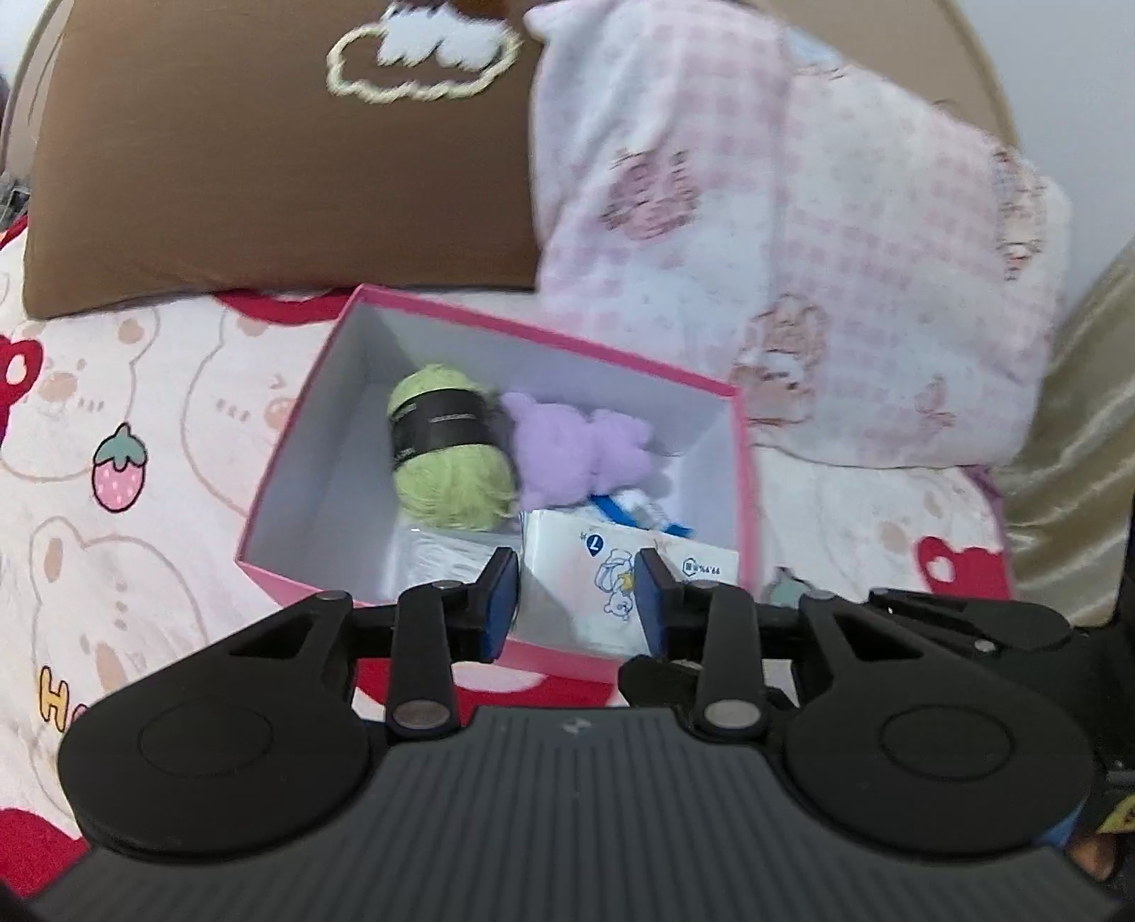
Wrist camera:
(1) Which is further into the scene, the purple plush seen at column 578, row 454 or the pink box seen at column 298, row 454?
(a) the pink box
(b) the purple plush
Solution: b
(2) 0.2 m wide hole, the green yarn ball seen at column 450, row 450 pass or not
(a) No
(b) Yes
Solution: b
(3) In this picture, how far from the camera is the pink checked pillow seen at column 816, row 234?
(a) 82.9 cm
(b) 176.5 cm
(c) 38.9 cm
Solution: c
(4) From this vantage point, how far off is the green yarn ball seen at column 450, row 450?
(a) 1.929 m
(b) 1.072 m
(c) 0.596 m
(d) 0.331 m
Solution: d
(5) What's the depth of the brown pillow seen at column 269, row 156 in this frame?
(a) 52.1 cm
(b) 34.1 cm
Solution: b
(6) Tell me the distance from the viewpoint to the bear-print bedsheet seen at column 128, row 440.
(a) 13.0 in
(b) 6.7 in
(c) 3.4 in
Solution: a
